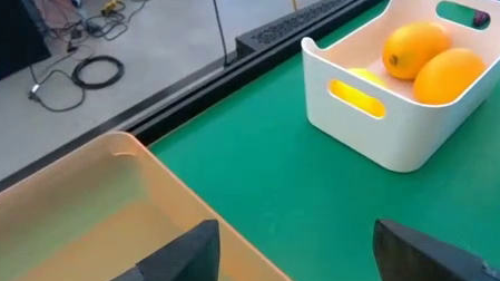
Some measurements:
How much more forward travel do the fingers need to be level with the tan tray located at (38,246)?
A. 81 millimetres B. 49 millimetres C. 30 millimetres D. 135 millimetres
D.
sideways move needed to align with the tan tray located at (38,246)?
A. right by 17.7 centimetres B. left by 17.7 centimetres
B.
